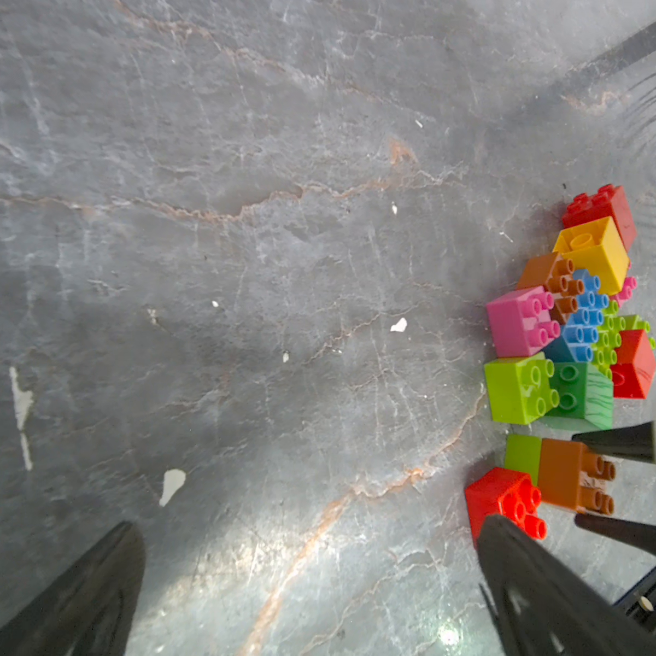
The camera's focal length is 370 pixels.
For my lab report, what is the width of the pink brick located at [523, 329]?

About 3.6 cm

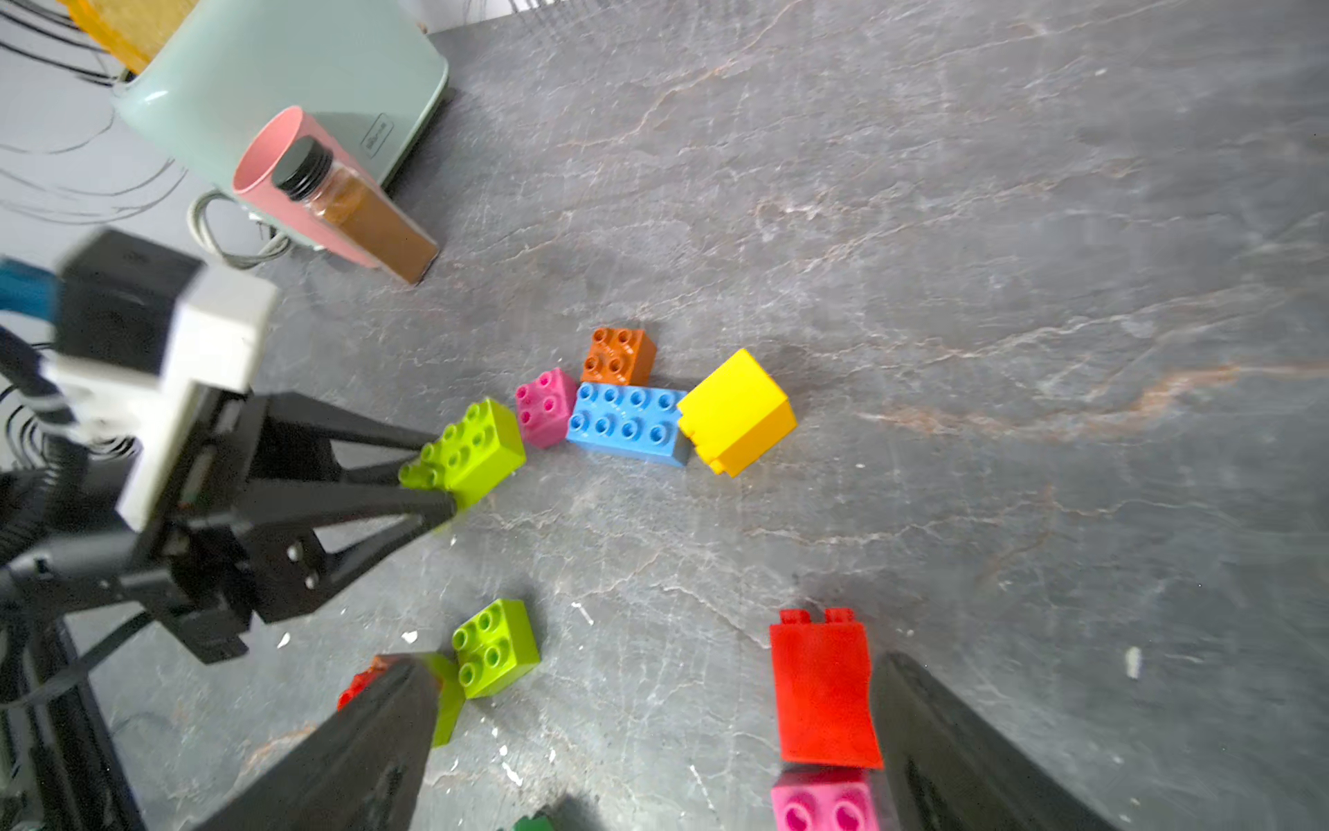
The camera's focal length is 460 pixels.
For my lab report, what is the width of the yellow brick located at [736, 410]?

About 4.3 cm

